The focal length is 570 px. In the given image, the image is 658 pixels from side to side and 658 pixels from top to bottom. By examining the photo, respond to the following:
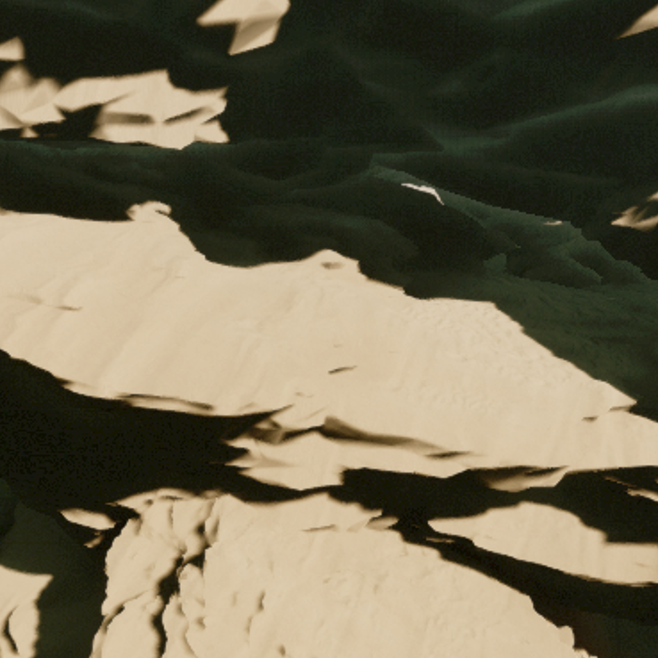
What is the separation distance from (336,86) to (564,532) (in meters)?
11.6

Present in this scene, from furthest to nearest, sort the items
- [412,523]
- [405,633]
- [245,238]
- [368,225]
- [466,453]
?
[368,225]
[245,238]
[412,523]
[466,453]
[405,633]

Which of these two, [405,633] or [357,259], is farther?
[357,259]

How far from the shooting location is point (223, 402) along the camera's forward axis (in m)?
10.2

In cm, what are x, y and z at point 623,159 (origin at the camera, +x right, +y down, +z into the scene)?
(802, -462, 1667)

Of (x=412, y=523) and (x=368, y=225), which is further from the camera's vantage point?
(x=368, y=225)

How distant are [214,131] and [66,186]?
3629 millimetres

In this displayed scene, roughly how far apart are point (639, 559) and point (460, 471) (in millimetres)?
4534

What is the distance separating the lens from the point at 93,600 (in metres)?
14.2

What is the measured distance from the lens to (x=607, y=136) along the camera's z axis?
15916mm

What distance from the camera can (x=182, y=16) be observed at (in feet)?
36.8

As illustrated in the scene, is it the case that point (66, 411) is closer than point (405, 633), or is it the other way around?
point (405, 633)

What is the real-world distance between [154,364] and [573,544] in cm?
941

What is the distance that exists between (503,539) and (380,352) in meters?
4.71

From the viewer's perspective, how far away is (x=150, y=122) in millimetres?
11765

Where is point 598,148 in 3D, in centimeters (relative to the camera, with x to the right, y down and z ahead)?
(723, -485, 1641)

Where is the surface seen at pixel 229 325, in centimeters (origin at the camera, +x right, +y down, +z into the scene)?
(-206, -5, 1147)

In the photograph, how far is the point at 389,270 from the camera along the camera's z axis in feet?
54.8

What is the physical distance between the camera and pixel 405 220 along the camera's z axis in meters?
20.1

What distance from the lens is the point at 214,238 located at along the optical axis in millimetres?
14809

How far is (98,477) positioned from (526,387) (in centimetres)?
995

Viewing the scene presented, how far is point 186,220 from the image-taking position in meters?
15.0

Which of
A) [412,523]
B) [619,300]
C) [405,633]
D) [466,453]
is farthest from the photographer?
[619,300]
